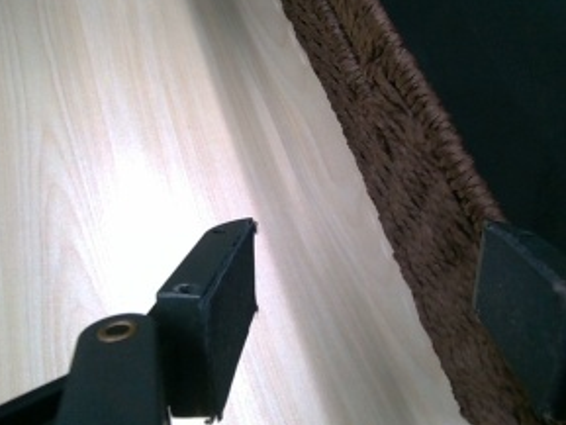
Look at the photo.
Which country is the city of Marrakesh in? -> Marrakesh is in Morocco.
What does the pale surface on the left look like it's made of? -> Light wood or wood laminate
Pixel (396, 106) is how far from the camera? Answer in cm. -> 16.1 cm
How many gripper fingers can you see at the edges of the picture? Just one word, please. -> Two
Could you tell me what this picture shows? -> A dark two-fingered gripper is held over a pale wood-grain surface, with a strip of fluffy brown material and a very dark area to the right.
